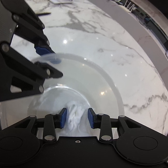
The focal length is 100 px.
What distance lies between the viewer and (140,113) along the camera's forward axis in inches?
9.09

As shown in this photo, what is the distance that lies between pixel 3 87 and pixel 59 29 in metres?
0.261

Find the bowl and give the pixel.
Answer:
(111,82)

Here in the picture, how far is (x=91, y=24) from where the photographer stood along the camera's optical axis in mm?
307

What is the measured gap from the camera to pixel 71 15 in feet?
0.974

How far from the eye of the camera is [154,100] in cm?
27.7

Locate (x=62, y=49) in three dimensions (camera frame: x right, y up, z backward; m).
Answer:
(-0.050, 0.083, -0.220)

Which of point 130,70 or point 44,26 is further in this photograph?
point 130,70

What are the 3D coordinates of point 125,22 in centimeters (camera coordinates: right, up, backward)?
(59.7, 85.1, -106.3)

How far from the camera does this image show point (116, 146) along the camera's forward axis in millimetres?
44

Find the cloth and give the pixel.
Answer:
[75, 116]

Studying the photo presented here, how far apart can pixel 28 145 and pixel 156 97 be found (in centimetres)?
39.2

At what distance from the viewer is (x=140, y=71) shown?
11.85 inches

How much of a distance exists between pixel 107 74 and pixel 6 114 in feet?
0.793

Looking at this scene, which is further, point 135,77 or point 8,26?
point 135,77

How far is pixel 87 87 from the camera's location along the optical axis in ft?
0.667

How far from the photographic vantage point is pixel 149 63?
36.2 cm
